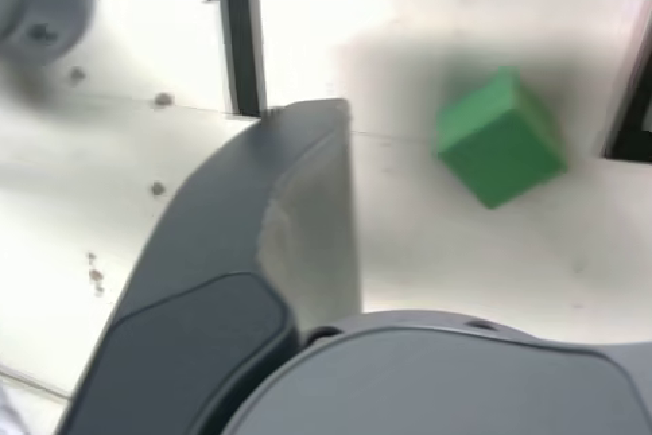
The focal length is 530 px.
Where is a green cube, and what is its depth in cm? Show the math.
Pixel: (499, 142)
Opposite edges: (467, 96), (530, 187)
Size in pixels = √((530 - 467)² + (187 - 96)²) = 111 px
True size ≈ 5.0 cm
Distance from the camera = focal length · true size / size in pixels = 530 · 5.0 / 111 = 23.9 cm
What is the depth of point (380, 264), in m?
0.33
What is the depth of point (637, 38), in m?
0.22
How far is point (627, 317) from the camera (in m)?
0.31
